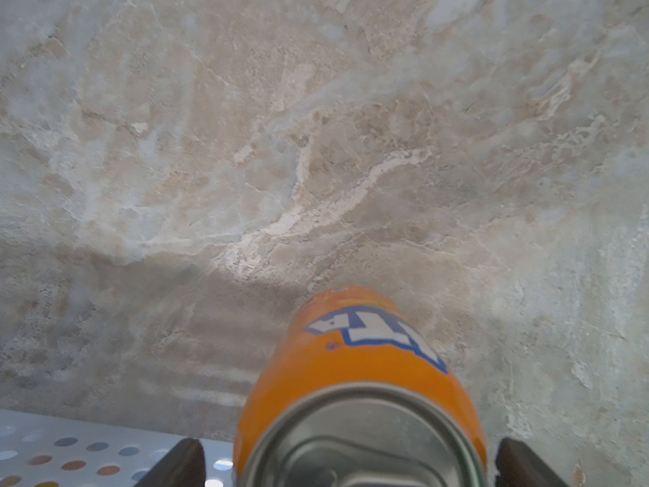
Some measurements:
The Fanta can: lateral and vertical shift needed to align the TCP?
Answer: 0.2 cm to the right, 1.7 cm up
